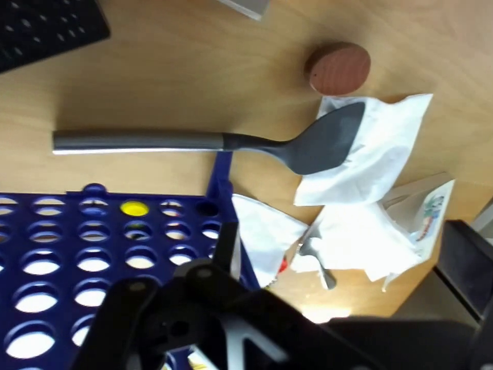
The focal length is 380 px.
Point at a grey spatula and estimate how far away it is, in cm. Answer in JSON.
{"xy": [313, 153], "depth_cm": 44.3}
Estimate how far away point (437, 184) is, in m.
0.577
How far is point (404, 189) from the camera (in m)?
0.575
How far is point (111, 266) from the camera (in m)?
0.295
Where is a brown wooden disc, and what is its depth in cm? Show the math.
Location: (336, 71)
Endpoints: (304, 69), (369, 69)
Apparent size = 369 - 304 = 65 px
Actual size ≈ 7.0 cm
Distance = focal length · actual size / apparent size = 380 · 7.0 / 65 = 40.9 cm
